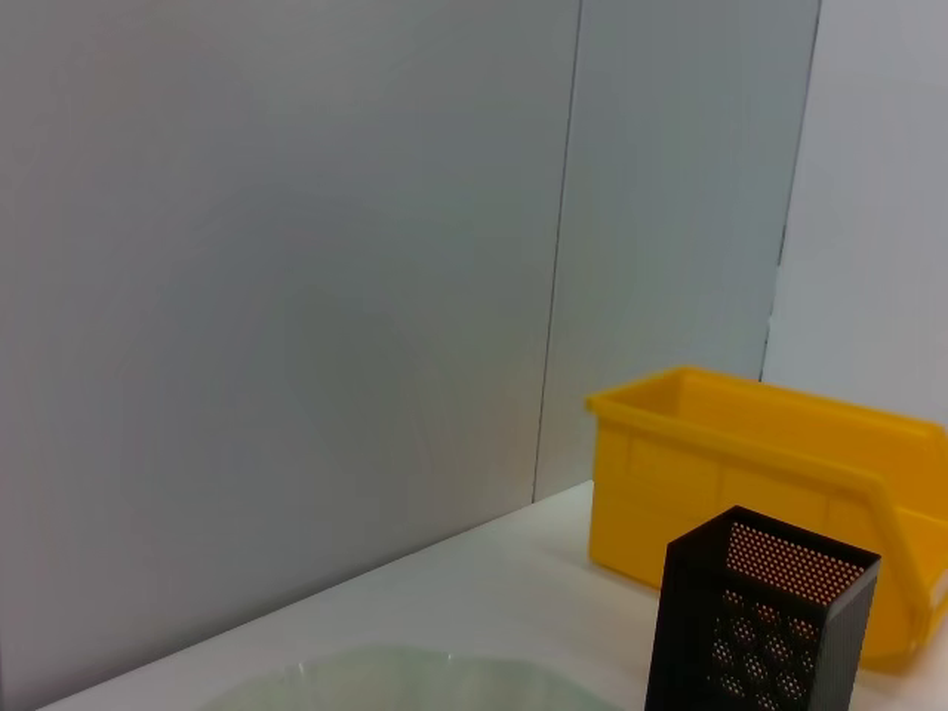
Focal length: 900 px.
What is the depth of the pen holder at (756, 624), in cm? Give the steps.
Physical size ~ 9.2 cm
Opposite edges: (660, 604), (864, 632)
Apparent size = sqrt((864 - 660)**2 + (632 - 604)**2) = 206 px
Depth = focal length * physical size / apparent size = 900 * 9.2 / 206 = 40.2 cm
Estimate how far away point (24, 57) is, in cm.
37.9
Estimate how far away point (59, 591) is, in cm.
44.5
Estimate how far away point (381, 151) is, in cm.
53.2
